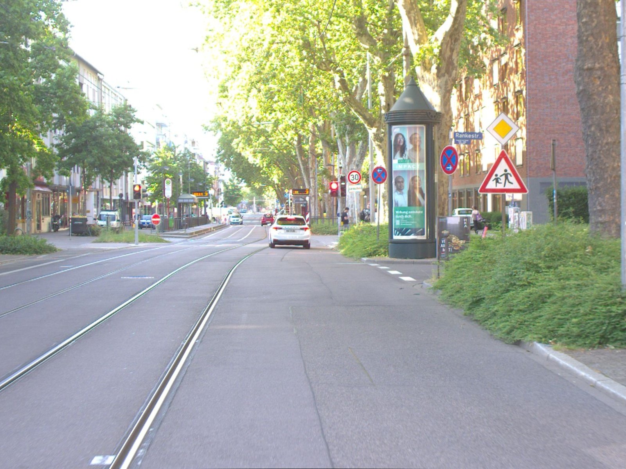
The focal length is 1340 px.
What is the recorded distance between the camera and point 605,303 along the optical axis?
1484cm

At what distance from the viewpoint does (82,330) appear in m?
17.1

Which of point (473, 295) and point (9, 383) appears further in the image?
point (473, 295)

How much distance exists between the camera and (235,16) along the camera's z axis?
5318cm

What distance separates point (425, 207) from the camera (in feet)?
131

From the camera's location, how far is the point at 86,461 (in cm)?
817

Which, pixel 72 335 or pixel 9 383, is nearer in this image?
pixel 9 383

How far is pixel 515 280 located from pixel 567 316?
218cm

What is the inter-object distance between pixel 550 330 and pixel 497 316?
2.39 metres

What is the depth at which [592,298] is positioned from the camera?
1514 centimetres

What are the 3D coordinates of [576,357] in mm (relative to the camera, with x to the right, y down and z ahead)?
(2781, 1287, 14139)

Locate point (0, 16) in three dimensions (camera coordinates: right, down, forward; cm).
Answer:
(-1001, -696, 4290)

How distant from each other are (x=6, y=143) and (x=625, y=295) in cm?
3413

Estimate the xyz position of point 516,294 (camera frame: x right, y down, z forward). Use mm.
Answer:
(2634, 773, 17367)

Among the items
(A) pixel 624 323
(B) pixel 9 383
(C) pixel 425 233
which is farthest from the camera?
(C) pixel 425 233

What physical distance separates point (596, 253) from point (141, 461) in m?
10.2

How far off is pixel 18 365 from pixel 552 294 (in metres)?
6.37

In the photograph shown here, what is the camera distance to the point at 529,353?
600 inches

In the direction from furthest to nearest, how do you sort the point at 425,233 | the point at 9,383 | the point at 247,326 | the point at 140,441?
the point at 425,233, the point at 247,326, the point at 9,383, the point at 140,441

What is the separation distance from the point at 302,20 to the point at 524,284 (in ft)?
107

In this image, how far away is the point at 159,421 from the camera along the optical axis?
9.53 m

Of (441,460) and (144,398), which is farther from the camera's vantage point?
(144,398)

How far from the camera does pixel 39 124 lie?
56.8 meters
